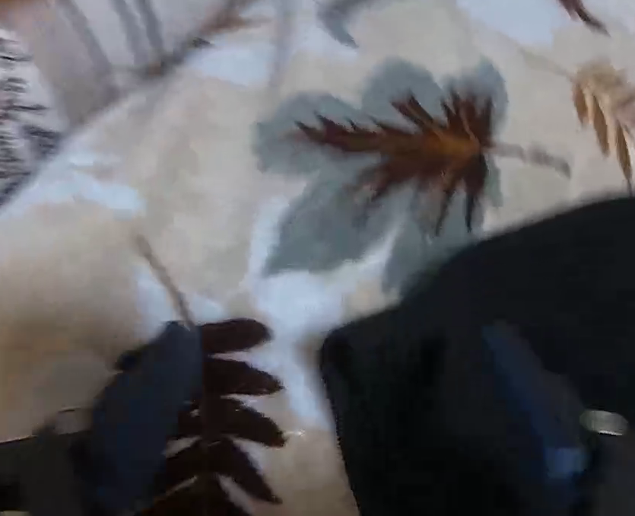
The range from the camera to the surface at <194, 49> is 10 inches.
Relative to the camera, the surface at <23, 277> sits at a depth of 5 inches.
The depth at the surface at <338, 437> is 5 inches.
